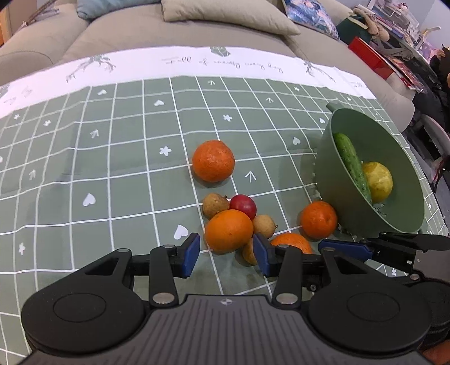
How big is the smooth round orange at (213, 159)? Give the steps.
Actual size: about 4.5 cm
Endpoints: (213, 140), (213, 182)
Size in the image = 182 - 140 = 42 px
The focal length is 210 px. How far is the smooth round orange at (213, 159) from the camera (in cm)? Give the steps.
Depth = focal length * actual size / size in the image = 210 * 4.5 / 42 = 22.5 cm
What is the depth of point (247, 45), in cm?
47.3
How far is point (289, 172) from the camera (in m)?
0.273
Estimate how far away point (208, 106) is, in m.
0.303
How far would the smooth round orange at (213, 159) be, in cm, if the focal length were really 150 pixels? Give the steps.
Depth = focal length * actual size / size in the image = 150 * 4.5 / 42 = 16.1 cm
